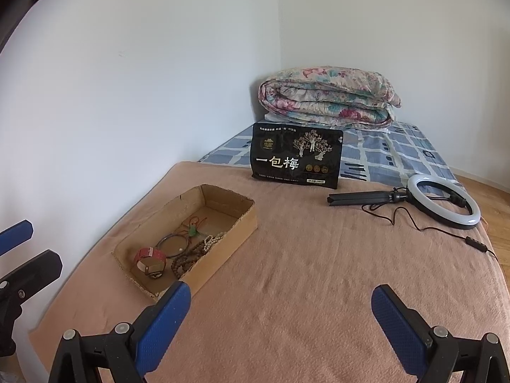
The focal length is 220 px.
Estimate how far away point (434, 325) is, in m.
0.250
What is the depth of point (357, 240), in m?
0.410
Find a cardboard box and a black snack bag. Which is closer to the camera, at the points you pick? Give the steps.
Cardboard box: pixel (231, 213), depth ~ 47.5 cm
Black snack bag: pixel (292, 154), depth ~ 54.3 cm
Depths: 47.5 < 54.3
Answer: cardboard box
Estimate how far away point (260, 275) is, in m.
0.357
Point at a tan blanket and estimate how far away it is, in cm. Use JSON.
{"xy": [280, 345], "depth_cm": 26.2}
